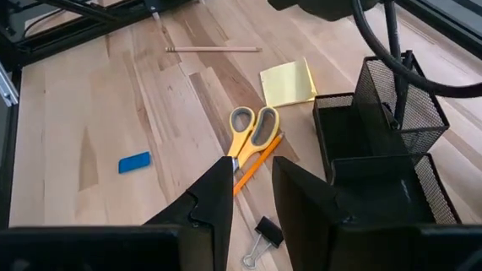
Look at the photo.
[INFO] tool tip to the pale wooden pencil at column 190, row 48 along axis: 435 millimetres
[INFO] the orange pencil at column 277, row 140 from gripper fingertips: 272 millimetres
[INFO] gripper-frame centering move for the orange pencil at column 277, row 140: right: 53 millimetres, then down: 103 millimetres
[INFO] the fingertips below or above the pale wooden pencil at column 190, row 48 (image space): below
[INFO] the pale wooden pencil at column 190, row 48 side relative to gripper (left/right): left
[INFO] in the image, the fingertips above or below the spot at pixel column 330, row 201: above
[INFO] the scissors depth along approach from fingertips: 243 millimetres
